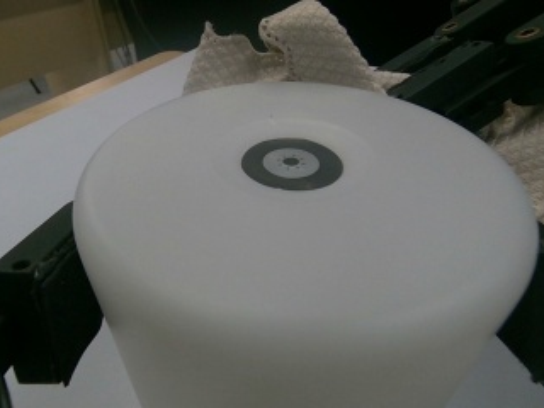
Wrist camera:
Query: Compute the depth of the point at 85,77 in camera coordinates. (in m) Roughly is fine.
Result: 1.62
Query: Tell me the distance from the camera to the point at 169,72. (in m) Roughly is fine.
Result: 0.46
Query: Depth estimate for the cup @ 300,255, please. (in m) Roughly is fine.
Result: 0.06
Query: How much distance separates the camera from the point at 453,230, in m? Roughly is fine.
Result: 0.06
